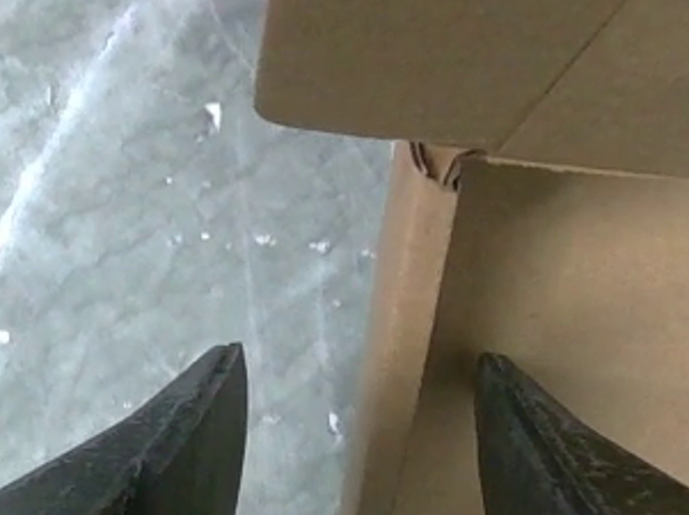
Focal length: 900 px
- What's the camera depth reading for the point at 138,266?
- 20.1 cm.
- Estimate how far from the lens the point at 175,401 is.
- 12.1 cm.
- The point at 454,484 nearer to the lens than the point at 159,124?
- Yep.
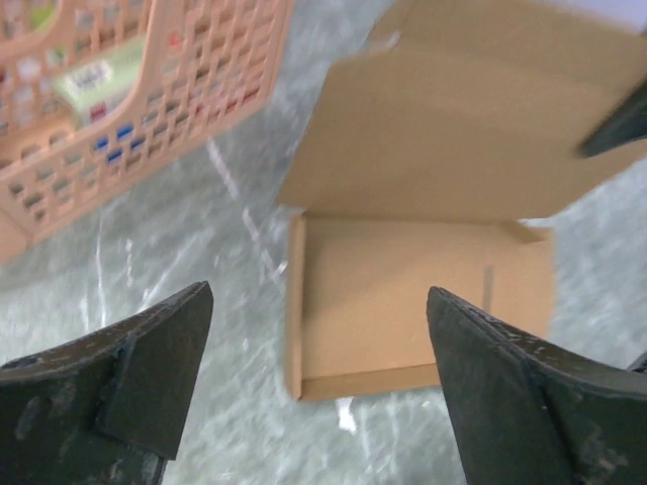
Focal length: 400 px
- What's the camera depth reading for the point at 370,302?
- 35.6 cm.
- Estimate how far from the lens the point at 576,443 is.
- 6.7 cm.
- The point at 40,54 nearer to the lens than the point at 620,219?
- Yep.
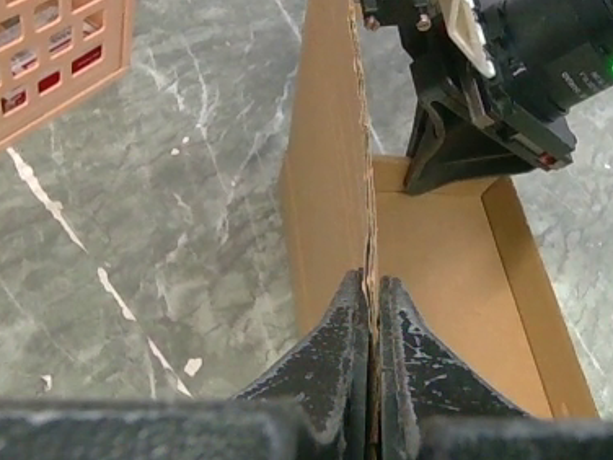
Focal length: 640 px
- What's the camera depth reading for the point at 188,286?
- 31.3 cm.
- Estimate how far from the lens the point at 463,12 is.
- 22.9 cm.
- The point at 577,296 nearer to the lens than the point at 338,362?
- Nope.
